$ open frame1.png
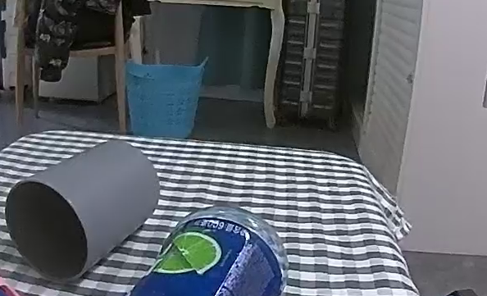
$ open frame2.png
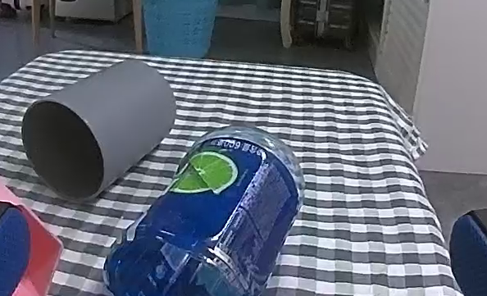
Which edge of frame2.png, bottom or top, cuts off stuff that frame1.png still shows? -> top
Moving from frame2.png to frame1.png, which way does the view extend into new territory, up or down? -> up
